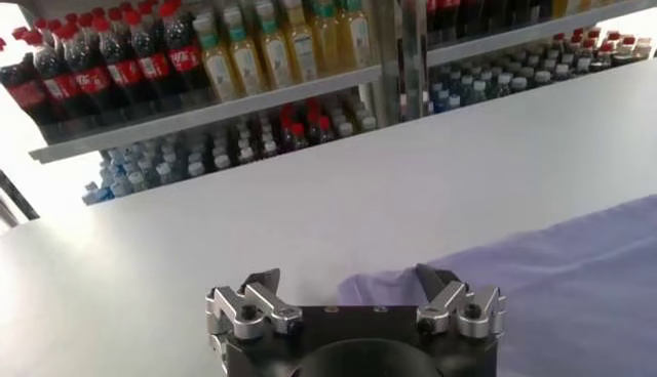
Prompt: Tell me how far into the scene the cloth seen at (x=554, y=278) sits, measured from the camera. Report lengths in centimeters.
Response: 20.6 cm

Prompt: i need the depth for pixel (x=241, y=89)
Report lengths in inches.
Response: 34.0 in

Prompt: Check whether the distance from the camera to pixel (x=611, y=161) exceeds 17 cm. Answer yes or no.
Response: yes

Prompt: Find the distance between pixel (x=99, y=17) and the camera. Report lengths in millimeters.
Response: 790 mm

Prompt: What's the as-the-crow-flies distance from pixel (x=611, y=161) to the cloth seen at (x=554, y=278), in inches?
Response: 6.1 in

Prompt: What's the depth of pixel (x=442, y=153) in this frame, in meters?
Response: 0.343 m

